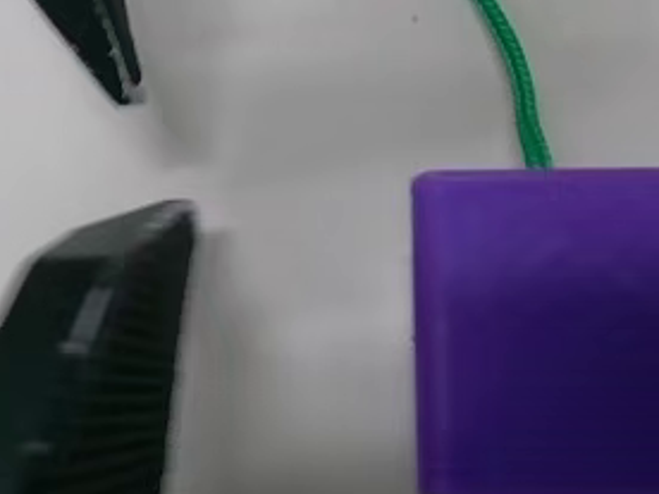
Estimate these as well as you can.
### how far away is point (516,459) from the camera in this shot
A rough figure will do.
8 centimetres

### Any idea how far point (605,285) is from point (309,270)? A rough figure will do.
4 centimetres

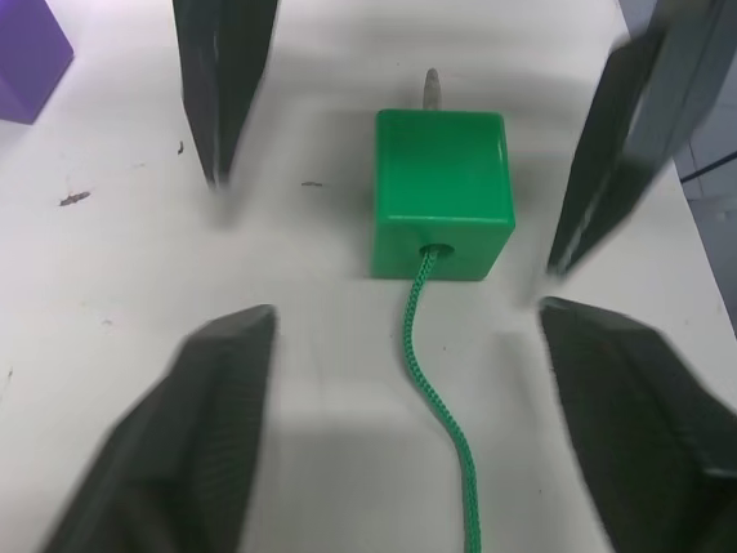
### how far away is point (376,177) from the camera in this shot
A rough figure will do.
10 centimetres

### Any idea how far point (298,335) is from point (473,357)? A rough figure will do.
4 centimetres

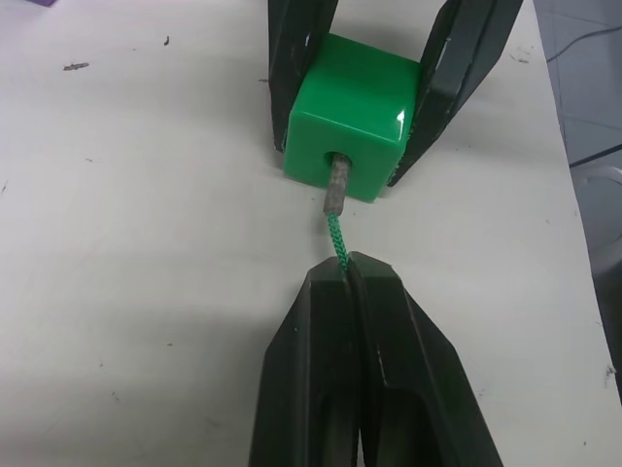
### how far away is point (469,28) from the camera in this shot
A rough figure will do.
9 centimetres

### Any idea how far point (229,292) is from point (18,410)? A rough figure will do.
5 centimetres

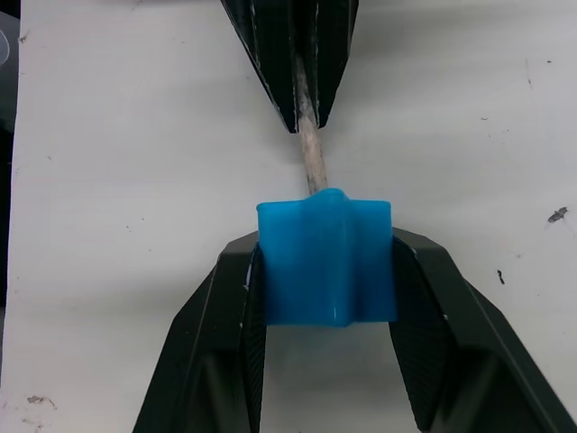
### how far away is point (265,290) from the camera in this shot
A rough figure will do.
8 centimetres

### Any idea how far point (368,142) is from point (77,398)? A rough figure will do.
11 centimetres

